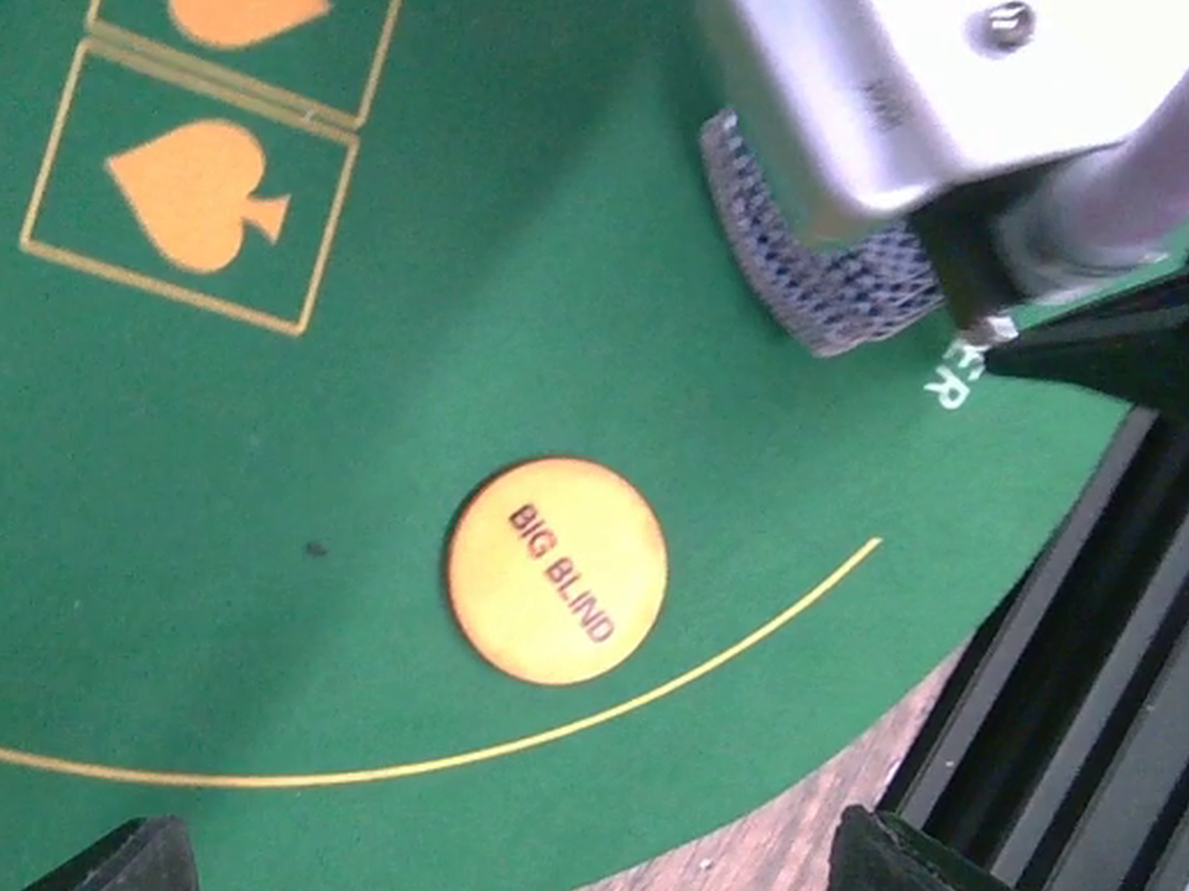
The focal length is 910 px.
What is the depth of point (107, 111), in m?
0.18
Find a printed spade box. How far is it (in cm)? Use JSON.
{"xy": [192, 192], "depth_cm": 18.0}
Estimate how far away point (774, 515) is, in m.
0.21
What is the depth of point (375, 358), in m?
0.19
